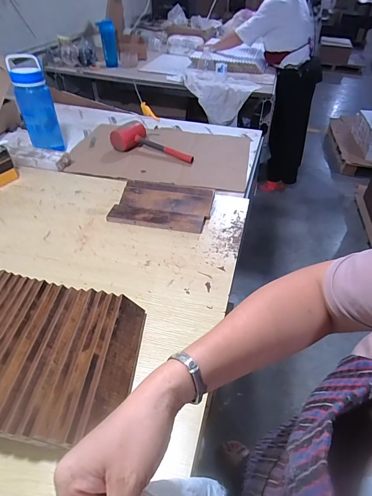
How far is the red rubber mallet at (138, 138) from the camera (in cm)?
111.9
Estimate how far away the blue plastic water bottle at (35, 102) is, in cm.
101.2
